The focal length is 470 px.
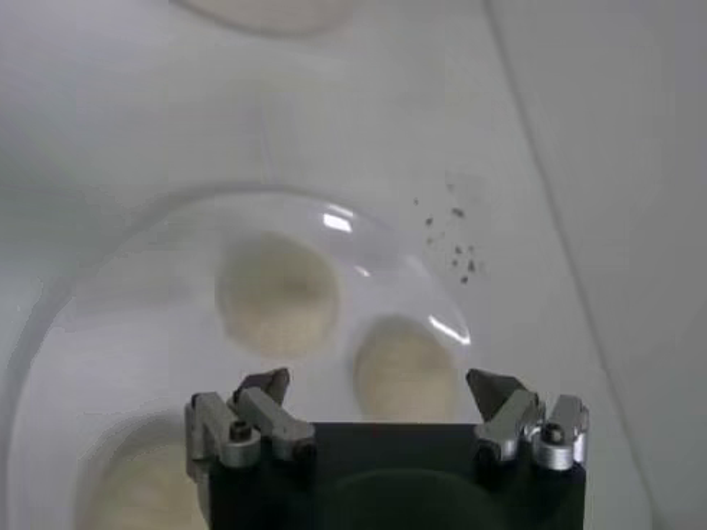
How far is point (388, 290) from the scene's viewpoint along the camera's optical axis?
39.1 centimetres

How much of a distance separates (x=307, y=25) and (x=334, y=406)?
1.166 ft

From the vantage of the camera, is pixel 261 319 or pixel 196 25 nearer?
pixel 261 319

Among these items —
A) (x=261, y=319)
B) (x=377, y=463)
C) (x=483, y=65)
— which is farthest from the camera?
(x=483, y=65)

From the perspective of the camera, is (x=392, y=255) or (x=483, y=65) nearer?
(x=392, y=255)

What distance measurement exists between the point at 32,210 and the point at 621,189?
516mm

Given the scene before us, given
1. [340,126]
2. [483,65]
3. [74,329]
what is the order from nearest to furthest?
1. [74,329]
2. [340,126]
3. [483,65]

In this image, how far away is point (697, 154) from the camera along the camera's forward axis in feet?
1.38

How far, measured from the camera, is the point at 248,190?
37.0cm

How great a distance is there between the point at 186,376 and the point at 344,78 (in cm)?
31.3

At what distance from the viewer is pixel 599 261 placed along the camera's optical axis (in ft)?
1.66

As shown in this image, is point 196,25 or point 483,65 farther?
point 483,65

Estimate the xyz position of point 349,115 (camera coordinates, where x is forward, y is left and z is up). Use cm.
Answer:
(44.5, 0.4, 14.0)

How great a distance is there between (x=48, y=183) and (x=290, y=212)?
0.16 m

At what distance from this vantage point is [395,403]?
367 mm

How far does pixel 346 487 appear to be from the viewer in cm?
13.3

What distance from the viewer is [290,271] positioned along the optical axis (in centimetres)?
35.6

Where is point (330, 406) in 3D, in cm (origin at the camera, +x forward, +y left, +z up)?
(34.1, 1.7, -10.3)

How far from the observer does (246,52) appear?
1.356 feet

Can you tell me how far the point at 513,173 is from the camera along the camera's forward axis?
0.53 metres

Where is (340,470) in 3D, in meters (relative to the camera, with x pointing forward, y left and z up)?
(0.142, 0.004, -0.062)

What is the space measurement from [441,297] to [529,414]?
0.812 feet

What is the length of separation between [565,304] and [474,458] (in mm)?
400
